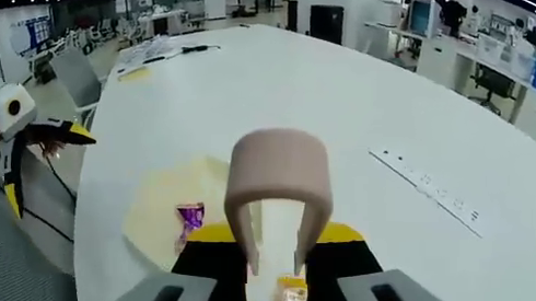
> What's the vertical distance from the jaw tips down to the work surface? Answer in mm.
173
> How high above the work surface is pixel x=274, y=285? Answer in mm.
0
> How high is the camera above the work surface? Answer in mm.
287
